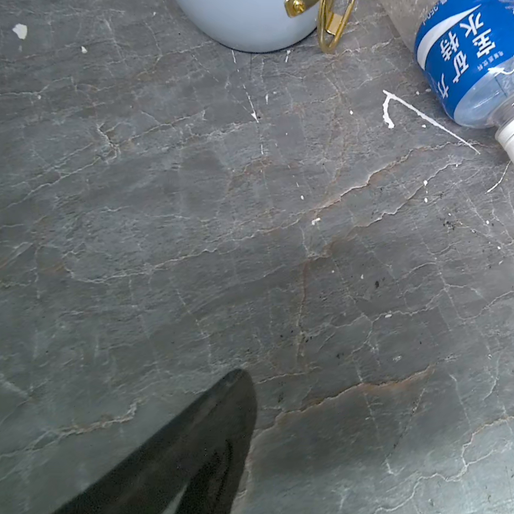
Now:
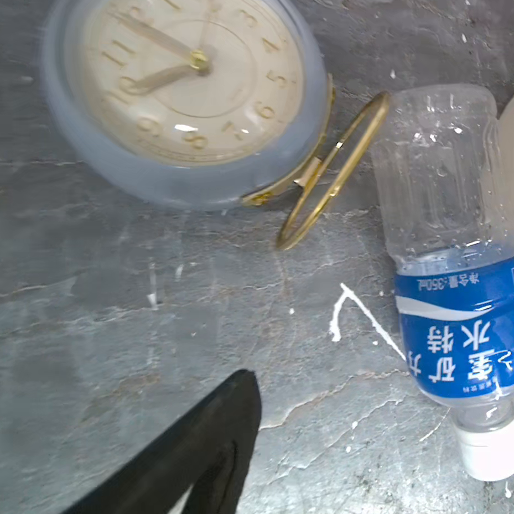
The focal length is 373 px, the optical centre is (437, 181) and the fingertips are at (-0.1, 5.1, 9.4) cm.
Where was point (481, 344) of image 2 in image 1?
[478, 29]
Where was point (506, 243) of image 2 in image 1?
out of view
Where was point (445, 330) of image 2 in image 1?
[449, 35]
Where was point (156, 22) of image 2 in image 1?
out of view
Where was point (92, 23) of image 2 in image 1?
out of view
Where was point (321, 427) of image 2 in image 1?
[398, 185]
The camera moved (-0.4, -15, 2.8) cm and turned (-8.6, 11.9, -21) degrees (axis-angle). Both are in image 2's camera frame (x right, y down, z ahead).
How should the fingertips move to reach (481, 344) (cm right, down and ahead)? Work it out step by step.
Same point in image 1: (478, 29)
Lens distortion: small
Without the rotation = (478, 29) rotated by (8.6, -11.9, 21) degrees = (467, -24)
Disparity in y = -24 - 344 = -368 px
Pixels from centre = -24 - 181 = -205 px
Depth = (focal length * move down - pixels from centre * move ahead) / disparity = (373 * (-15) - (-205) * 2.8) / (-368) = (-5595 - (-574)) / (-368) = -5021 / (-368) = 13.6 cm
Right of the camera: about 1.6 cm
Down from the camera: about 5.6 cm
From the fingertips = (right, down, depth) - fingertips = (1.6, 5.6, 13.6) - (-0.1, 5.1, 9.4) = (1.7, 0.5, 4.2) cm
Between the fingers? no
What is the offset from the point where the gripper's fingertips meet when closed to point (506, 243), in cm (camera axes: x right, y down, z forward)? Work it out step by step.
Same point in image 1: out of view, so can't triangulate
Depth by eye: about 16.0 cm
Right of the camera: about 3.0 cm
Down from the camera: about 2.5 cm
From the fingertips = (right, down, depth) - fingertips = (3.0, 2.5, 16.0) - (-0.1, 5.1, 9.4) = (3.1, -2.6, 6.6) cm
Between the fingers? no
